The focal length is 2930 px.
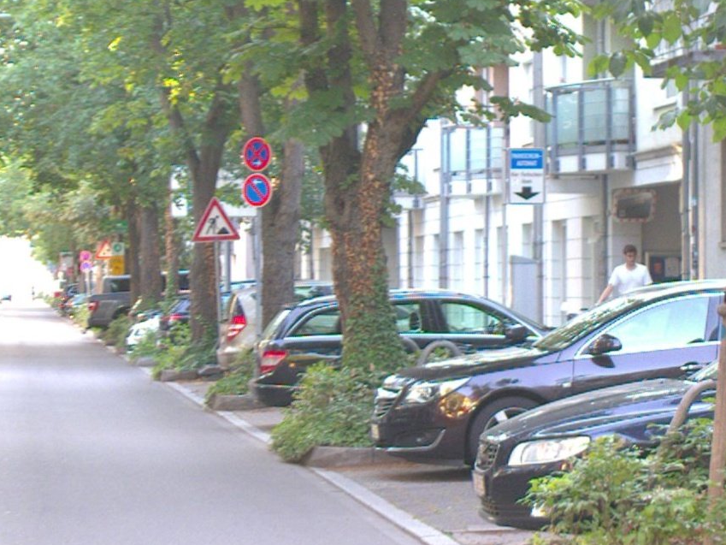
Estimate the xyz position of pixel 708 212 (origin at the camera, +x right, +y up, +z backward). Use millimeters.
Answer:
(4668, 803, -39984)

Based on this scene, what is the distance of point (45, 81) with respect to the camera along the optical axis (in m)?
60.9

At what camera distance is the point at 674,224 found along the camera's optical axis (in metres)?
45.7

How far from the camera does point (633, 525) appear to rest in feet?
43.9

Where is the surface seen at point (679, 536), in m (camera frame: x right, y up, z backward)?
(1.42, -1.17, -13.22)

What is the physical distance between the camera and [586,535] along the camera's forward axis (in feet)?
48.9

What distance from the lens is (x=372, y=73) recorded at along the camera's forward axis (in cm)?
2660

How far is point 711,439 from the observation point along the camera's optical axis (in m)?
15.4

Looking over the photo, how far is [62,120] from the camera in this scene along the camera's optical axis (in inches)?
2808

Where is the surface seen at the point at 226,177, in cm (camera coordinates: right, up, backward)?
(-230, 159, -4926)

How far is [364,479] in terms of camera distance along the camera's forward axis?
23.5 meters

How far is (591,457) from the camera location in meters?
16.1
